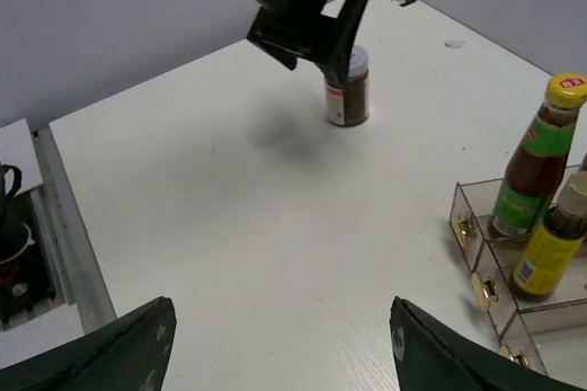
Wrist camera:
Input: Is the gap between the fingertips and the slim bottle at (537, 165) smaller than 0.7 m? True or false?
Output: true
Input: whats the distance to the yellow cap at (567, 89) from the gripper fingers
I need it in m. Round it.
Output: roughly 0.34 m
